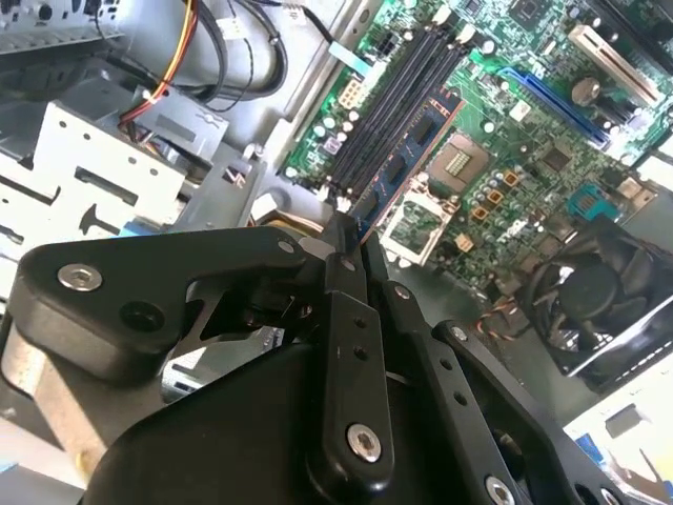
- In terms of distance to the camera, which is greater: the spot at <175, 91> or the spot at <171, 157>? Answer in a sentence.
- My answer is the spot at <171, 157>.
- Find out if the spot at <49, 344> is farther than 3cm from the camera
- Yes.
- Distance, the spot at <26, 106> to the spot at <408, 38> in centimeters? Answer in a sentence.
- They're about 22.8cm apart.
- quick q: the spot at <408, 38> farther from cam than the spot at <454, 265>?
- No.
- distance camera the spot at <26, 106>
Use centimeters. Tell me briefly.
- Depth: 20.1cm.
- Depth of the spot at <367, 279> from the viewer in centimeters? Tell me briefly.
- Roughly 12.6cm from the viewpoint.
